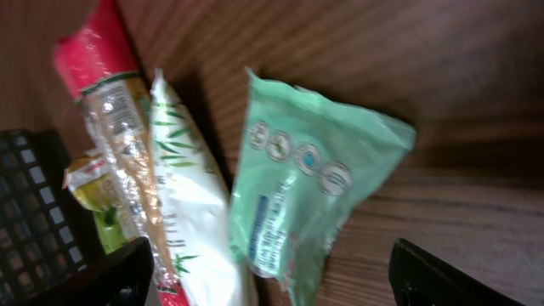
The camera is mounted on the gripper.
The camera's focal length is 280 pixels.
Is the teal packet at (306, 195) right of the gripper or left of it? right
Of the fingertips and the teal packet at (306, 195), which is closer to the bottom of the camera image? the fingertips
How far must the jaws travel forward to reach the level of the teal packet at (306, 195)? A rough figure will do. 3 centimetres
